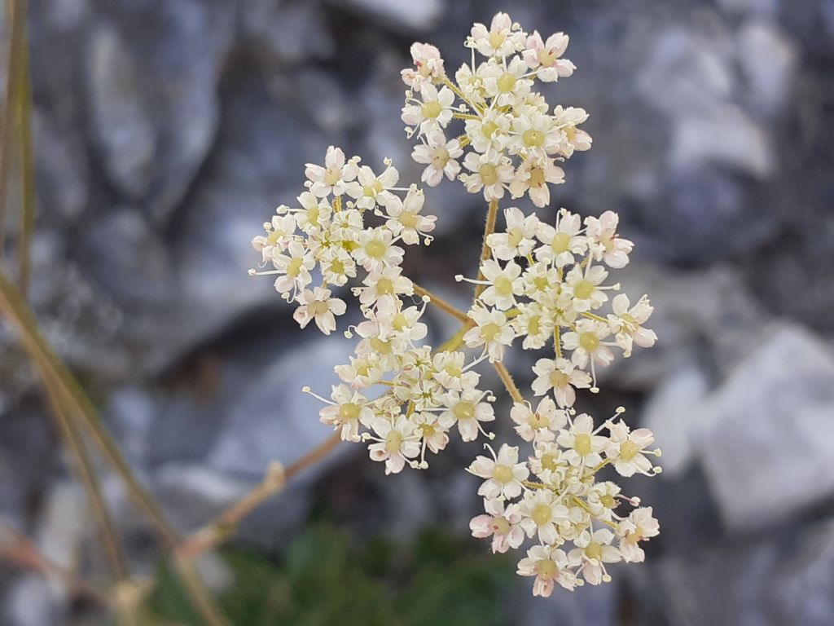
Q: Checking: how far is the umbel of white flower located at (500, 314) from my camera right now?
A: The umbel of white flower located at (500, 314) has a depth from the camera of 0.058 meters.
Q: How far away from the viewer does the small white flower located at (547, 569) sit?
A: The estimated depth of the small white flower located at (547, 569) from the camera is 0.059 meters.
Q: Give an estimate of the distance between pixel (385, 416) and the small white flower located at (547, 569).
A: The distance from pixel (385, 416) to the small white flower located at (547, 569) is 0.012 meters.
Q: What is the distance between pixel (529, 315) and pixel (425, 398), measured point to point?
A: The vector from pixel (529, 315) to pixel (425, 398) has a length of 0.007 meters.
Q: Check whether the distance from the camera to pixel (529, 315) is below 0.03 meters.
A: no
